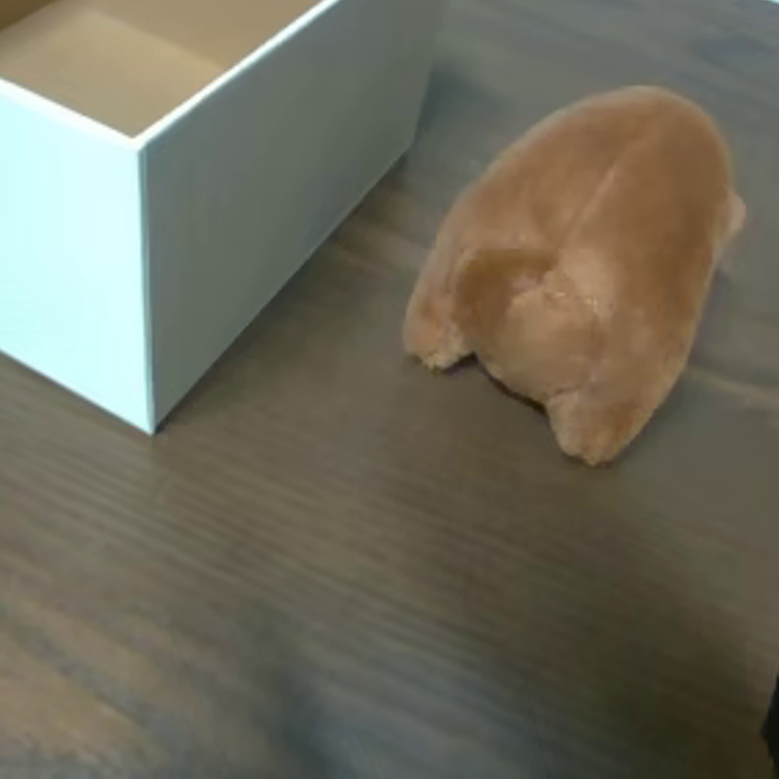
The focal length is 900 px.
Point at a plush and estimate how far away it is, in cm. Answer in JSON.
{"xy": [584, 238], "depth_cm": 24.3}
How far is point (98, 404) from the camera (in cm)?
27.1
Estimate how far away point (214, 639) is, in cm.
22.9
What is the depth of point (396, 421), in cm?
28.2
